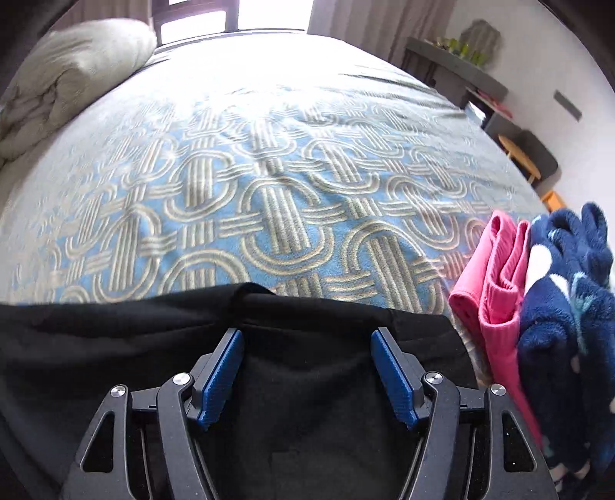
distance from camera to the surface at <503, 186>	10.5 inches
distance camera to the surface at <114, 265>	5.4 inches
the surface at <114, 265> → the surface at <205, 215> length	3.3 inches
the surface at <205, 215>/the surface at <231, 287> farther from lens	The surface at <205, 215>
measured depth of the surface at <352, 294>	5.9 inches
